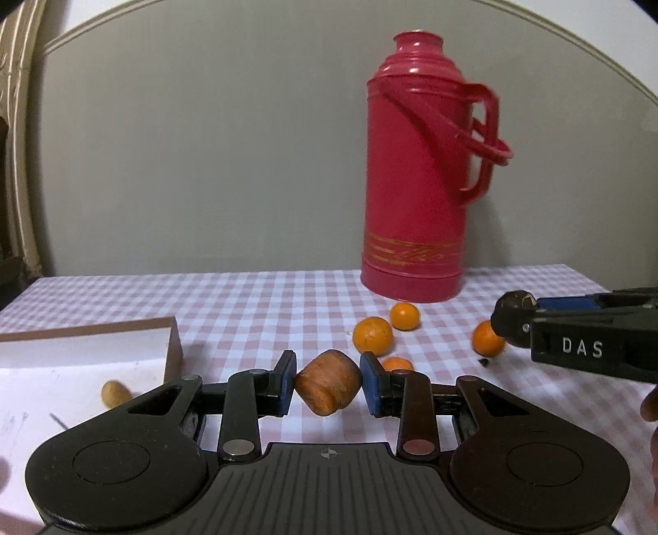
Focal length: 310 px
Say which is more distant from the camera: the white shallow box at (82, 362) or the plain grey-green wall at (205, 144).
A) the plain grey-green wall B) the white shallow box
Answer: A
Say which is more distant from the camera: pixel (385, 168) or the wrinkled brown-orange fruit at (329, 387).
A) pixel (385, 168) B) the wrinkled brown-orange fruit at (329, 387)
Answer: A
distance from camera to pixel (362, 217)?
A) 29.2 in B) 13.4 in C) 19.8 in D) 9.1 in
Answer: C
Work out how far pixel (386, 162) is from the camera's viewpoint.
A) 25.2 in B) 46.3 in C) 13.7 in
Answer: C
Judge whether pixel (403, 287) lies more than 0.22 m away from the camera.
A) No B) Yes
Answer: B
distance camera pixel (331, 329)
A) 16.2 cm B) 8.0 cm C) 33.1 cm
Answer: C
